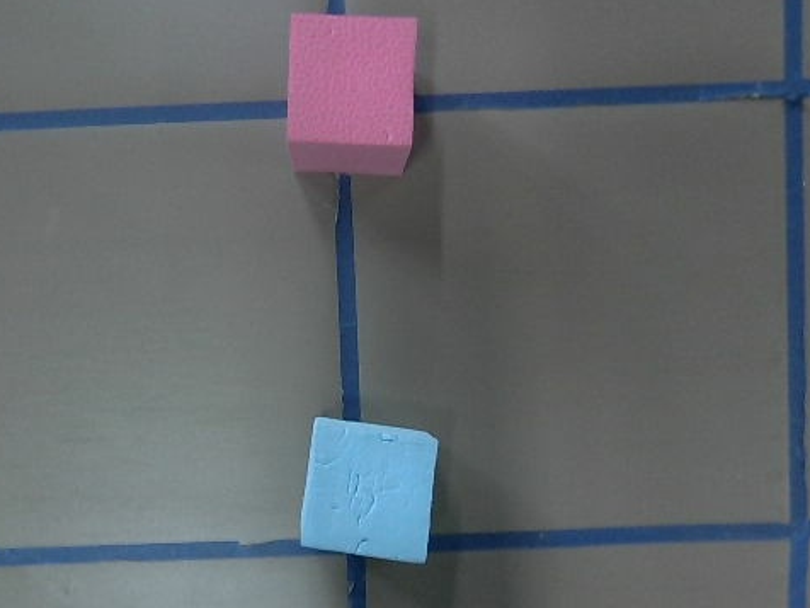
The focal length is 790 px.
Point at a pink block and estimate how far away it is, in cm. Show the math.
Location: (351, 62)
Endpoints: (348, 173), (353, 16)
Span in pixels = √((353 − 348)² + (173 − 16)²) = 157 px
True span ≈ 7.4 cm
Depth = focal length × true span ÷ span in pixels = 790 × 7.4 ÷ 157 = 37.2 cm
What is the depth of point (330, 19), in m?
0.364
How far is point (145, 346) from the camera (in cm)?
43.1
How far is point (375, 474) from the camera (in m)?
0.372
